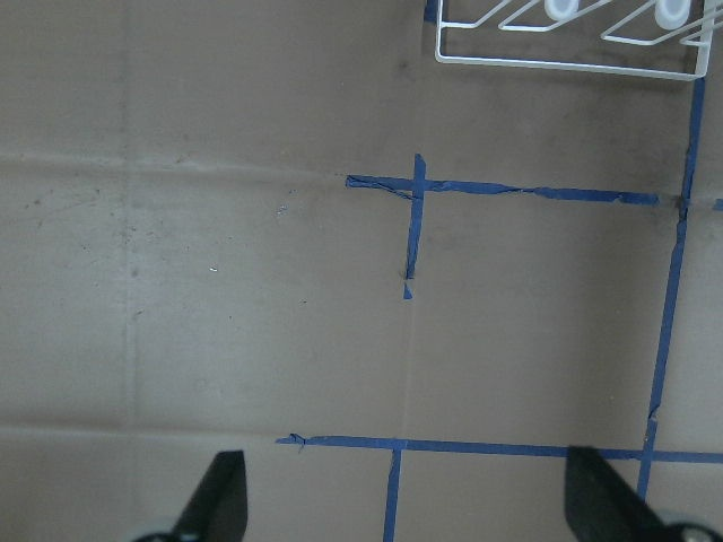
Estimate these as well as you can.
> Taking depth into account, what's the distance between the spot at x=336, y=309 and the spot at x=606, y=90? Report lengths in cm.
~30.2 centimetres
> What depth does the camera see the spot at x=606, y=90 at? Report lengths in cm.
~45.2 centimetres
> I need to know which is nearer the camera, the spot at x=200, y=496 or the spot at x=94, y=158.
the spot at x=200, y=496
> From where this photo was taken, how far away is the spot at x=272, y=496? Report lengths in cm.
~49.7 centimetres
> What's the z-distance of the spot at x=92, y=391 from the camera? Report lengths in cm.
~47.9 centimetres
